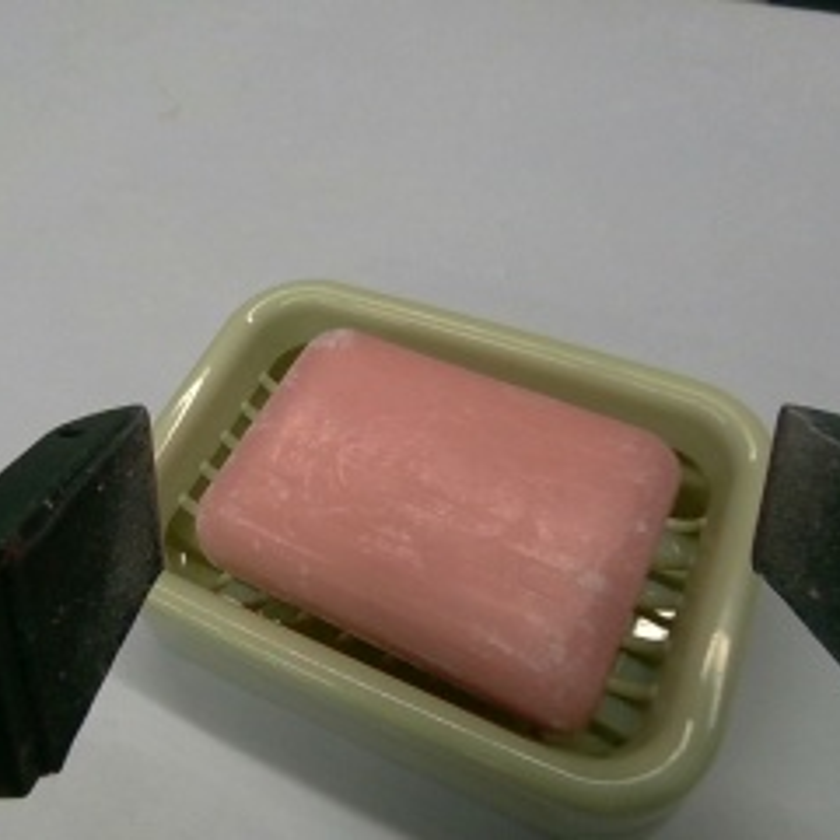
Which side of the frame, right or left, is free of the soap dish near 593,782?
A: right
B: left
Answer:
B: left
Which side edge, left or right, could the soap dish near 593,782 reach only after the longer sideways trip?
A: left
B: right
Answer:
A: left
